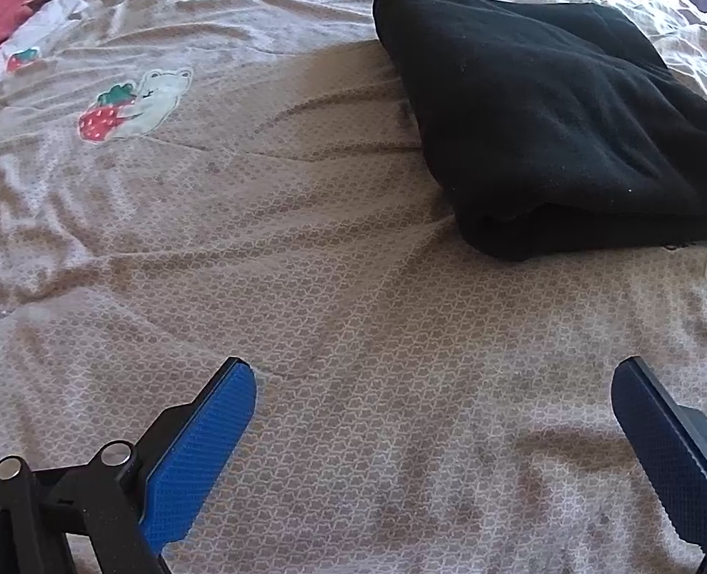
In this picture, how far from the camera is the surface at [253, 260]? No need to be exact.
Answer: 19 cm.
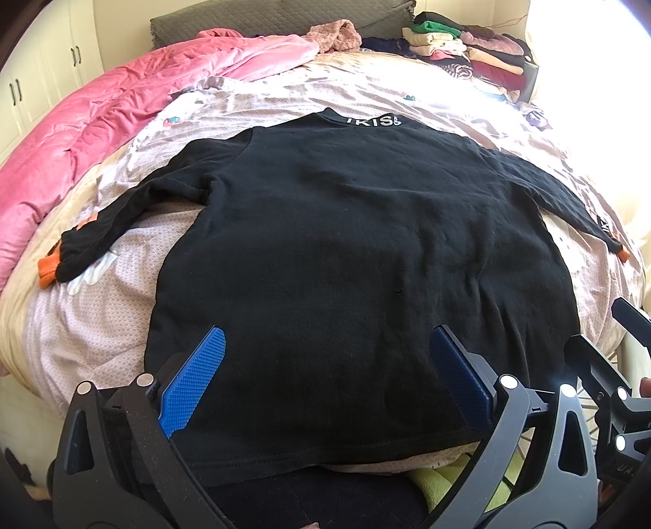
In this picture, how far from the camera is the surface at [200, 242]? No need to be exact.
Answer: 19 cm.
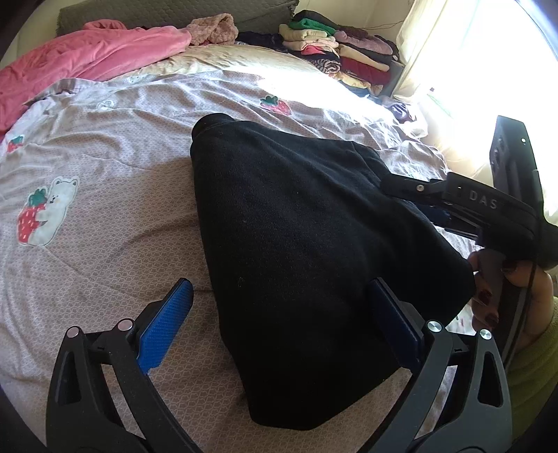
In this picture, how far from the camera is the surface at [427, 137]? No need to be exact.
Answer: 136 cm.
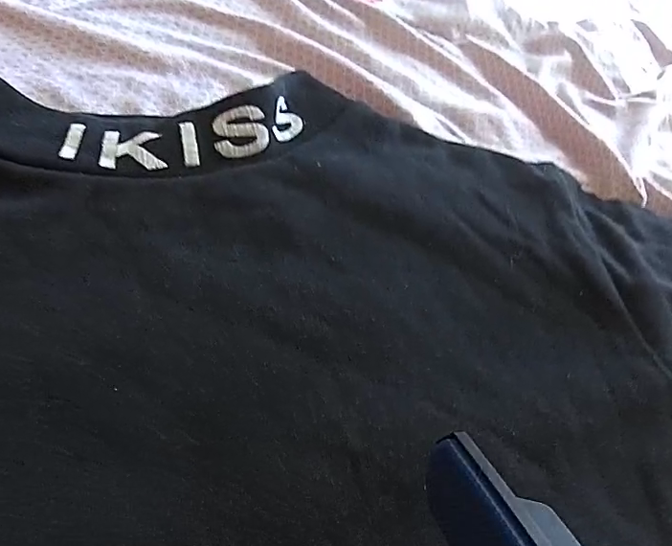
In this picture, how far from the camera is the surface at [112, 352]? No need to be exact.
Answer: 15 cm.
